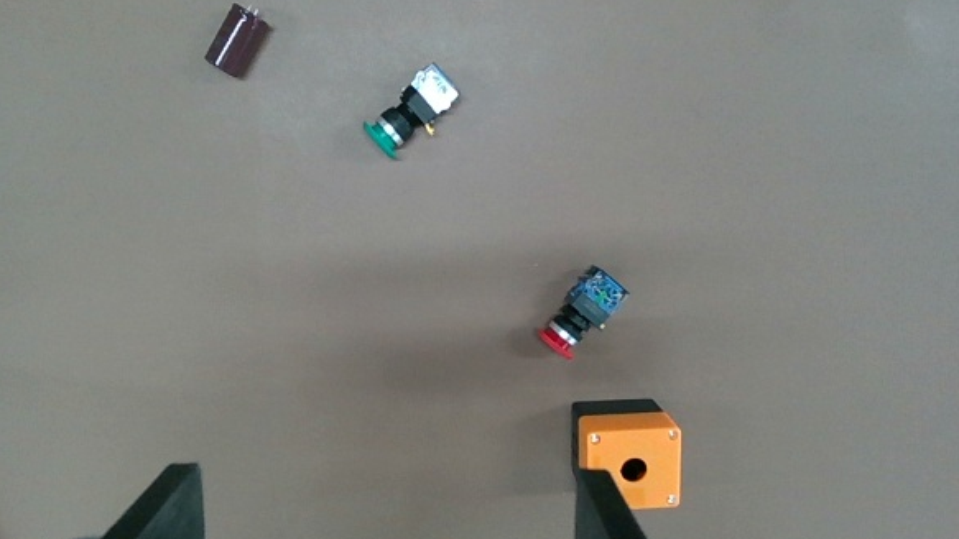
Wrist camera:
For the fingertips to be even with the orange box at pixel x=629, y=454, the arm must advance 13 inches.
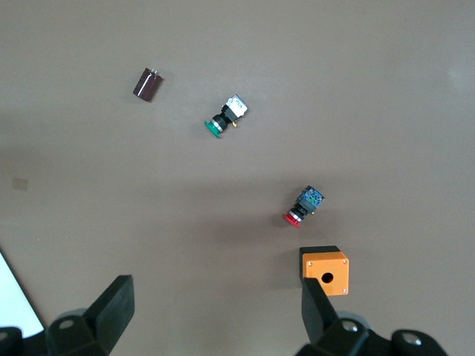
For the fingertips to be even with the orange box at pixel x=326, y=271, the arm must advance 13 inches.
